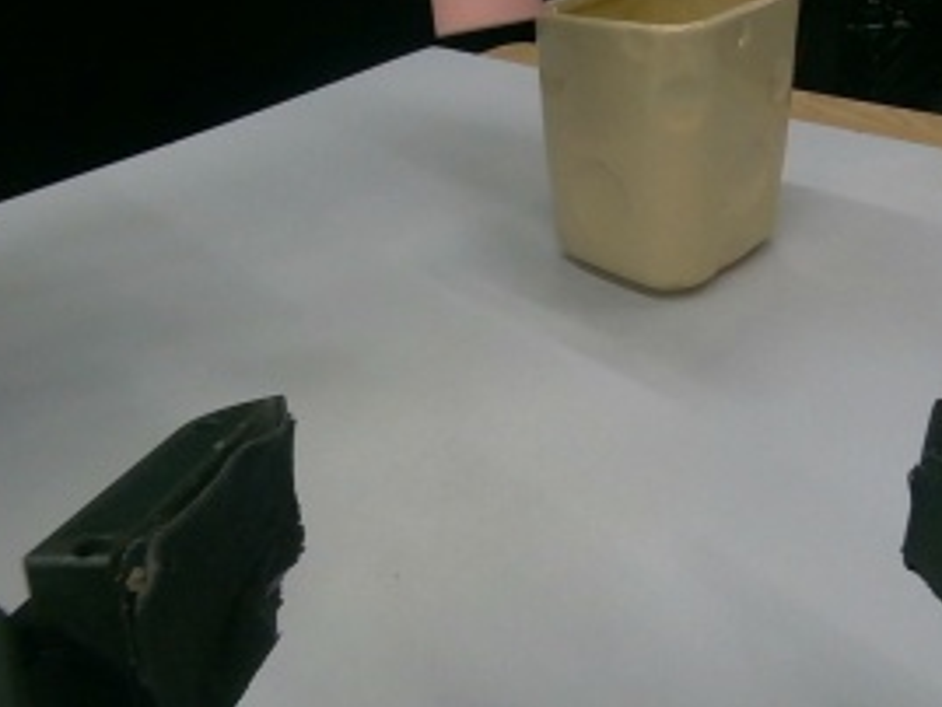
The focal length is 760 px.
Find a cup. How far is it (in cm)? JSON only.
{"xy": [674, 127], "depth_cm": 27.4}
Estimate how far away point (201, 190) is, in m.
0.477
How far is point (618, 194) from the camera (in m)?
0.304
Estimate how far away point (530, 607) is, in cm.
21.5
